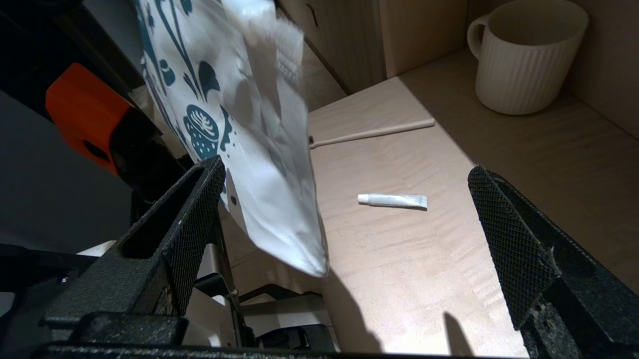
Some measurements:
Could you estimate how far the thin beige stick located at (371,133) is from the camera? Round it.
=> Around 43 centimeters.
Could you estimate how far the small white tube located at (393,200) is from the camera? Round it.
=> Around 36 centimeters.
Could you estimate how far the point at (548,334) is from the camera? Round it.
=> Around 8 centimeters.
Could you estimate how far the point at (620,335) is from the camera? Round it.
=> Around 6 centimeters.
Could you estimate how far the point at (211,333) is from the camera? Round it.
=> Around 38 centimeters.
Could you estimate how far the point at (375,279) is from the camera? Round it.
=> Around 32 centimeters.
